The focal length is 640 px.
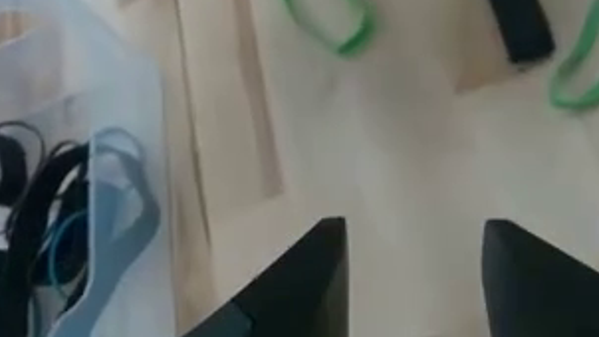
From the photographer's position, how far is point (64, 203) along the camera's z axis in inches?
12.89

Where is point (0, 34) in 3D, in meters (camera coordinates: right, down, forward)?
(-0.198, -0.090, 0.443)

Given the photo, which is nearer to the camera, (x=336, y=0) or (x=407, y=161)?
(x=407, y=161)

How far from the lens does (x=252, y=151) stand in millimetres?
315

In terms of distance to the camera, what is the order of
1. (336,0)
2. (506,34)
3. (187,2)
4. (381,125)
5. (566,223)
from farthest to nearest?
(187,2) > (336,0) > (381,125) > (506,34) > (566,223)

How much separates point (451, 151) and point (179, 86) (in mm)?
158

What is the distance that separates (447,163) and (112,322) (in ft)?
0.593

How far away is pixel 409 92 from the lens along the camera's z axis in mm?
283

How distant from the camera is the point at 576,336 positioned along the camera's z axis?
0.226ft

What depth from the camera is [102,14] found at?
0.401m

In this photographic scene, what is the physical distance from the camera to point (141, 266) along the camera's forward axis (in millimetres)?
327

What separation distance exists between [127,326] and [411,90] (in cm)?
17.5

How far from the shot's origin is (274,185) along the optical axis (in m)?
0.304

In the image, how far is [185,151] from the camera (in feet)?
1.101

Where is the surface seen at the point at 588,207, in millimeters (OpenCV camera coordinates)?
(109, 15, 233)

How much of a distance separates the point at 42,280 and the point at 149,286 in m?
0.052

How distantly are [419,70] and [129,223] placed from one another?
0.155 meters

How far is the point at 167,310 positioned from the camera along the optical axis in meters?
0.312

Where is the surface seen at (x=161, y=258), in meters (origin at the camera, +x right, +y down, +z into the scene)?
(-0.066, 0.043, 0.323)

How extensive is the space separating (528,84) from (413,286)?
0.096 m

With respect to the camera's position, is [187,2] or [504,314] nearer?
[504,314]

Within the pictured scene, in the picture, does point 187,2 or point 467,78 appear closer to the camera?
point 467,78

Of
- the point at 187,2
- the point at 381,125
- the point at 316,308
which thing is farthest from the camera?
the point at 187,2
